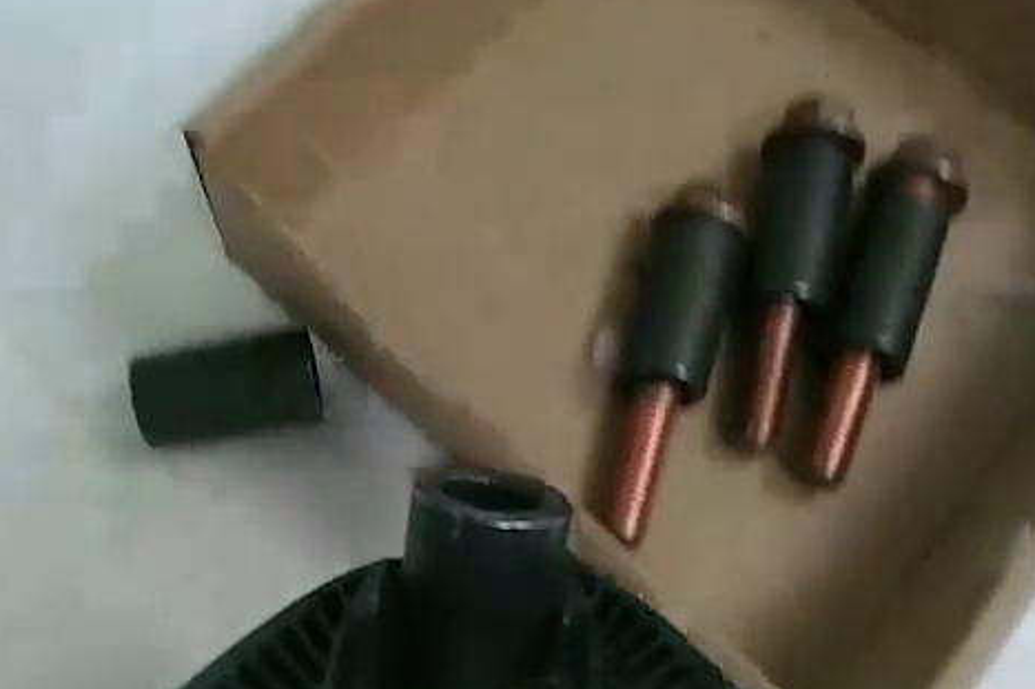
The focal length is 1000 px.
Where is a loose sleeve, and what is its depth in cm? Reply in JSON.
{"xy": [224, 386], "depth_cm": 19.4}
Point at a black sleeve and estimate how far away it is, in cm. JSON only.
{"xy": [475, 656], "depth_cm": 11.9}
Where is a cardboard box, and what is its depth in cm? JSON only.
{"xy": [280, 233], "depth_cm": 17.1}
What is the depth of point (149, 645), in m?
0.203
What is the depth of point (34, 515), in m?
0.209
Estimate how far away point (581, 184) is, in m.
0.224
